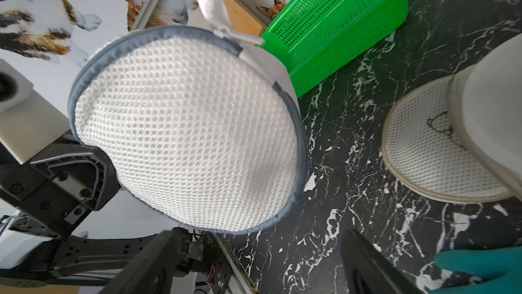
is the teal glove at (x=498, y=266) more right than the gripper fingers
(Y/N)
Y
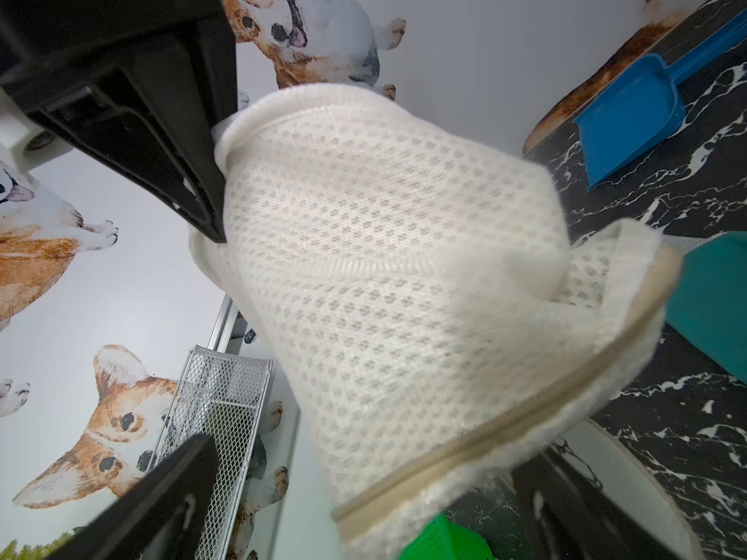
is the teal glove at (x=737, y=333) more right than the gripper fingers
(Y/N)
Y
